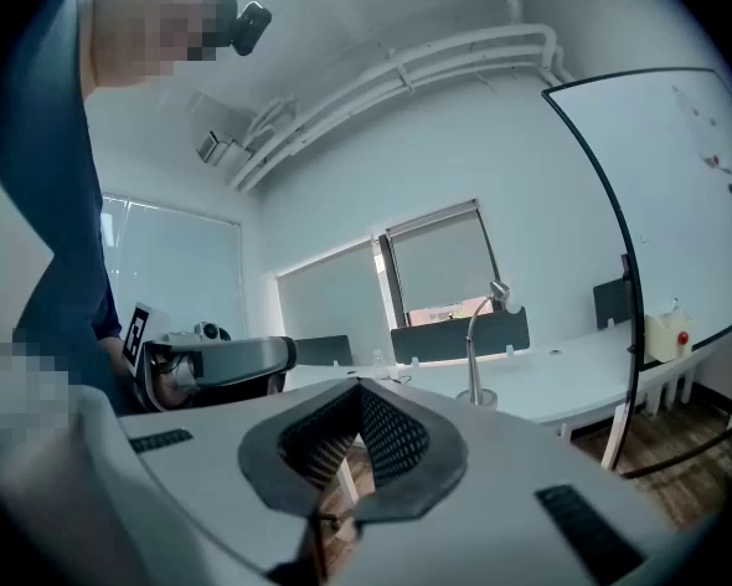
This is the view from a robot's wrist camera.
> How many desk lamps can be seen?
There is one desk lamp.
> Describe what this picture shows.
A wide-angle view from a gripper in a white office-like room, with a person in dark blue clothing on the left holding a similar device, long white desks with dark dividers by the windows, and a whiteboard on the right.
> What's the distance from my viewpoint to the lamp located at (474, 378)?
552 millimetres
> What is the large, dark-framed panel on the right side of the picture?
A whiteboard
